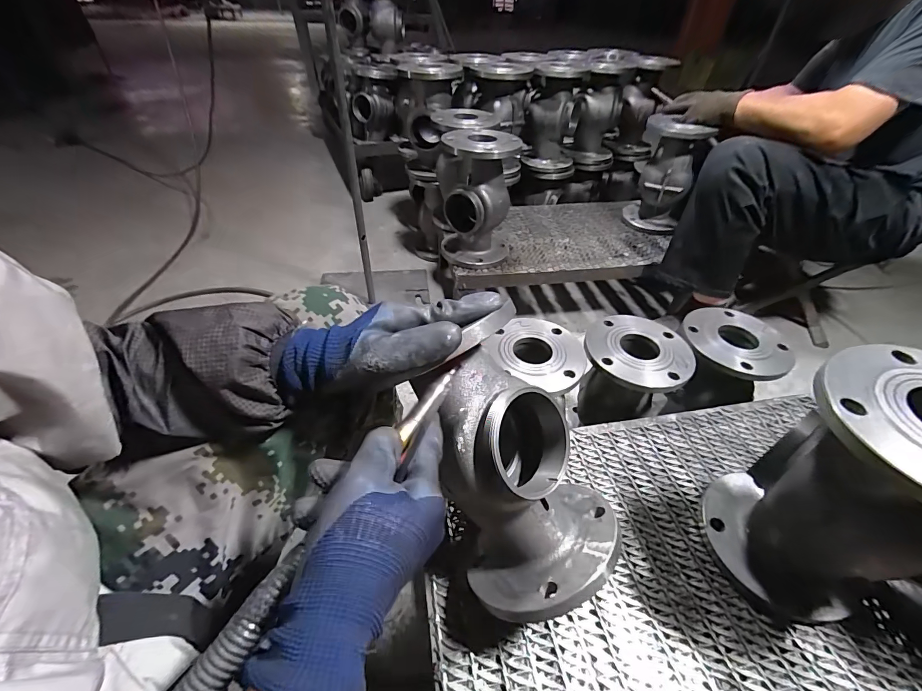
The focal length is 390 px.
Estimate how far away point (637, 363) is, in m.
0.63
